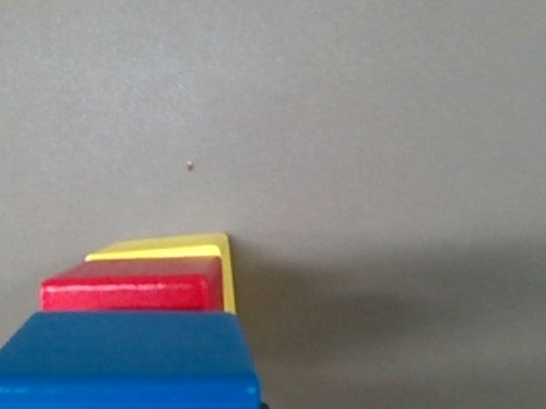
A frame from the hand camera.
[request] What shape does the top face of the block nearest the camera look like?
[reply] Roughly rectangular
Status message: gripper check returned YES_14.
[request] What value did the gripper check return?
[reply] YES_14
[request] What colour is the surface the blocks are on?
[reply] The surface is grey.
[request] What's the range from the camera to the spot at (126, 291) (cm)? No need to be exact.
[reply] Around 16 cm
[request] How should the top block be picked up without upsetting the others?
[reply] Grip its sides and lift slowly
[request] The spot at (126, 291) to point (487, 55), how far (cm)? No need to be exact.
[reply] Around 18 cm
